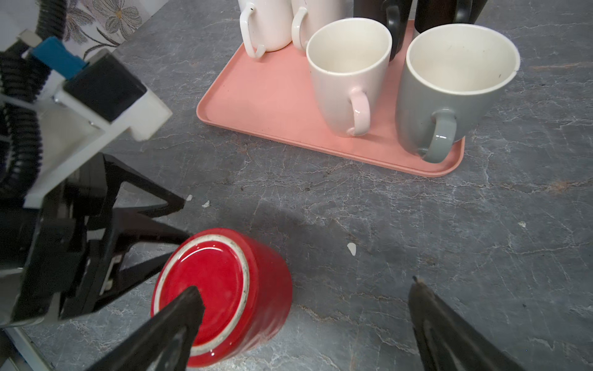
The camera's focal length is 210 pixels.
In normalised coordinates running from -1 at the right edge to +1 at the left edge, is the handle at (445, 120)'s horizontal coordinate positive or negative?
negative
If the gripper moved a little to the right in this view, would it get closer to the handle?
yes
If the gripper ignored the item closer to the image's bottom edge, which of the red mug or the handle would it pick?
the handle
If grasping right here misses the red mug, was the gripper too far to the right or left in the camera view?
right
